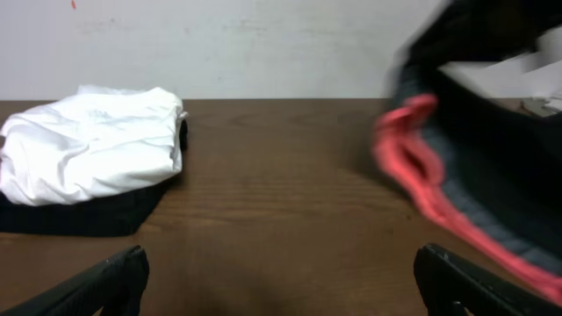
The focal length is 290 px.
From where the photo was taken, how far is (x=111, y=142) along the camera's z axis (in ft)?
1.01

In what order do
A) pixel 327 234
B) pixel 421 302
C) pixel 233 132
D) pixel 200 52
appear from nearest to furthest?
pixel 421 302 → pixel 327 234 → pixel 233 132 → pixel 200 52

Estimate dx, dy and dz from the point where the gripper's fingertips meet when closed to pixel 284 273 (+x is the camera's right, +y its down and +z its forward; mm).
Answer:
(2, 76, 176)

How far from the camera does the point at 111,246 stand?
28.2 cm

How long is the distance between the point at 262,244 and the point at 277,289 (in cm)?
5.2

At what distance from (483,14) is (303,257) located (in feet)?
0.82

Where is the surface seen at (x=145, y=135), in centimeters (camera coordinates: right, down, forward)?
(-15.6, -2.6, 32.2)

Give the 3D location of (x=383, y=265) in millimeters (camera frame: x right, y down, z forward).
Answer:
(101, 108, 288)

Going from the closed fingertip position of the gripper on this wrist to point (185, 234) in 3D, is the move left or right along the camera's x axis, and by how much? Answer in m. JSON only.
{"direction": "left", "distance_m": 0.102}

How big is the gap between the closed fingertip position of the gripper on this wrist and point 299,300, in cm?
18.1

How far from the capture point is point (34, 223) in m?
0.28

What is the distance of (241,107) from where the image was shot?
572mm

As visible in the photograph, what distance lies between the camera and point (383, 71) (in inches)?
24.78

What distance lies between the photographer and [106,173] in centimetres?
28.4

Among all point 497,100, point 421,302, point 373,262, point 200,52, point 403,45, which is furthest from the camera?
point 497,100

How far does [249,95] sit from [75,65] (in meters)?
0.32

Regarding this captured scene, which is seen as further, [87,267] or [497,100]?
[497,100]

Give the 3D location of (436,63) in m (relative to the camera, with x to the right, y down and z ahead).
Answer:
(0.138, -0.085, 0.254)

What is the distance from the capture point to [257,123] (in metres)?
0.52

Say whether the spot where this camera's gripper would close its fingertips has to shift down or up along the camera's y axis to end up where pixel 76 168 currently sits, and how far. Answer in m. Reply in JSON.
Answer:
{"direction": "up", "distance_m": 0.024}

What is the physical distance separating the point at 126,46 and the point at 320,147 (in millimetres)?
393

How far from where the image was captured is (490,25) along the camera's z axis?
20.1cm

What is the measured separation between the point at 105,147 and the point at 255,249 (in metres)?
0.19

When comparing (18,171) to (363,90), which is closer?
(18,171)

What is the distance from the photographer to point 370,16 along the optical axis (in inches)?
22.10

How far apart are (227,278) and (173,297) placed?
48 millimetres

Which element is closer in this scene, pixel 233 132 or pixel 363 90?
pixel 233 132
